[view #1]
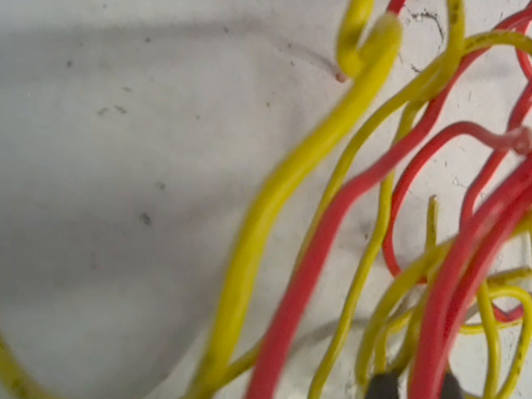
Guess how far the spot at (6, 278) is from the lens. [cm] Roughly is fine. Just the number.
11
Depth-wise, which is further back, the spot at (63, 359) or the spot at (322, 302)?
spot at (322, 302)
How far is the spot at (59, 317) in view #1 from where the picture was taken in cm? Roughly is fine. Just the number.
11
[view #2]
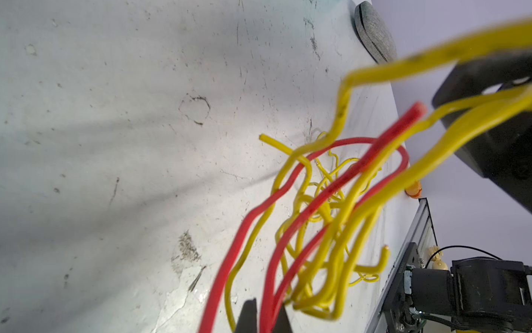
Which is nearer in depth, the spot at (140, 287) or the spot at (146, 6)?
spot at (140, 287)
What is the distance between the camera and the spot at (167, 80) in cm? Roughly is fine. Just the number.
16
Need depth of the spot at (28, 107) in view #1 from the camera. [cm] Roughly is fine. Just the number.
11
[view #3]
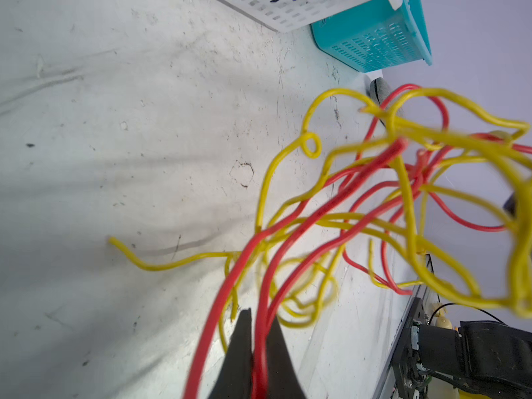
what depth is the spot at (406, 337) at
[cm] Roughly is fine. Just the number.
37
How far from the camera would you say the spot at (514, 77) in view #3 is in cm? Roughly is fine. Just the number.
49
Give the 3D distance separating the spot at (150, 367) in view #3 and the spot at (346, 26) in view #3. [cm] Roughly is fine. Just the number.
35
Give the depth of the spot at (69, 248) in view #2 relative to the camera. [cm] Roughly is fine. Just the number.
11
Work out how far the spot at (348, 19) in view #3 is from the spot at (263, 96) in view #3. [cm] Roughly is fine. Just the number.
16
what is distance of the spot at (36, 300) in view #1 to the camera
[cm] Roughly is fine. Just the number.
11
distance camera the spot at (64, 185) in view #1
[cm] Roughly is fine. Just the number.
11
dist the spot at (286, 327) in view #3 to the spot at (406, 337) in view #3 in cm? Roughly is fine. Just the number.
30
